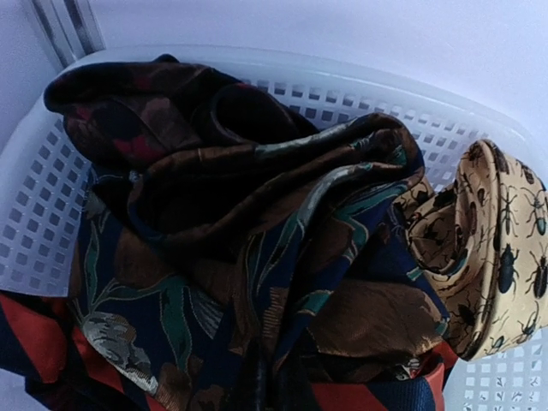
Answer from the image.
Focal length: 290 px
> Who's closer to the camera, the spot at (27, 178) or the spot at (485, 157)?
spot at (27, 178)
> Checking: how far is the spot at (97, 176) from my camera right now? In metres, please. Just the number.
0.151
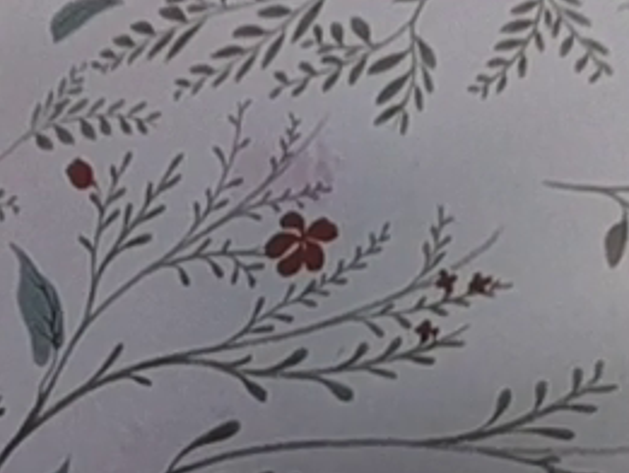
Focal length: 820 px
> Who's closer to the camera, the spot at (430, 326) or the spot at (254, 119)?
spot at (430, 326)
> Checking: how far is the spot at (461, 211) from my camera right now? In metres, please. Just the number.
0.158
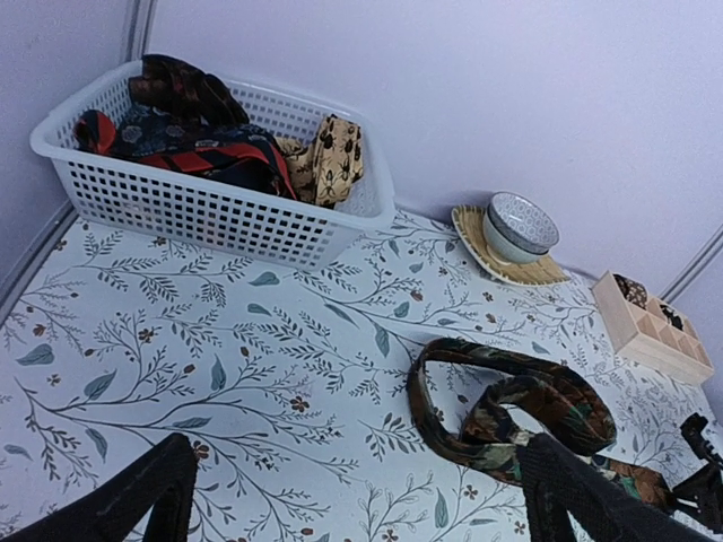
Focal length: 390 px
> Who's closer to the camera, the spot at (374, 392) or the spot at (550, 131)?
spot at (374, 392)
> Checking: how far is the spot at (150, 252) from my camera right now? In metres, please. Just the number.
0.342
